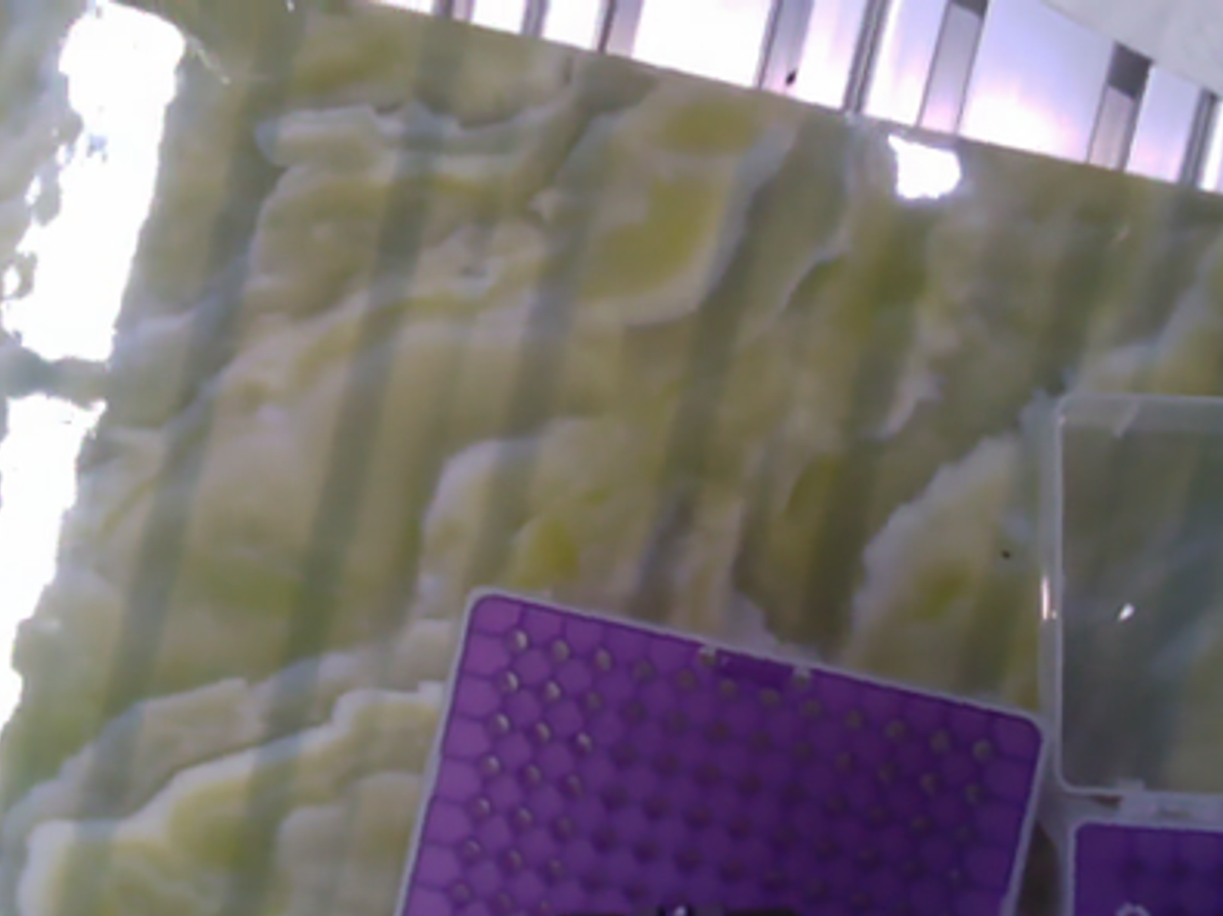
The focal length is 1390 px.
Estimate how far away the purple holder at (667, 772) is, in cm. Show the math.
True size ≈ 12.2 cm
Edges: (432, 777), (1009, 905)
Size in pixels = √((1009 − 432)² + (905 − 777)²) = 591 px
Depth = focal length × true size / size in pixels = 1390 × 12.2 / 591 = 28.7 cm
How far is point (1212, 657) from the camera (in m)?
0.322
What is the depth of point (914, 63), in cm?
33.0
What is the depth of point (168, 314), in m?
0.342
